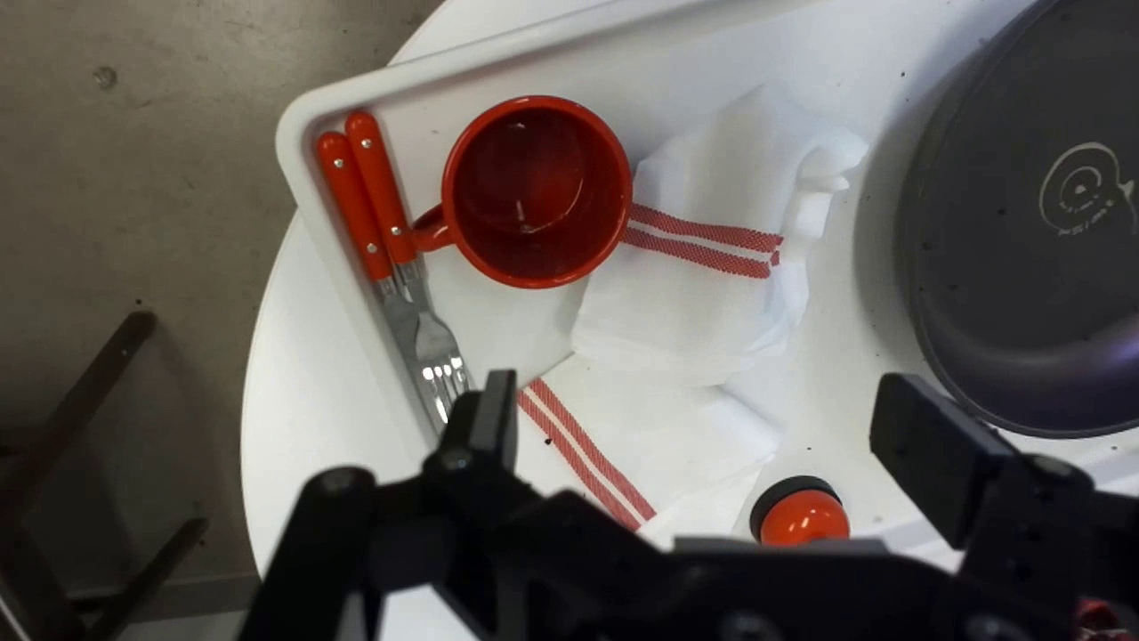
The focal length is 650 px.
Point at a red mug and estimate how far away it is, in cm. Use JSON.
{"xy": [536, 192], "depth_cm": 37.1}
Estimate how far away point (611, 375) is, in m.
0.432
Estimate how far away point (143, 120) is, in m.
1.049
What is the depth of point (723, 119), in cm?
34.5
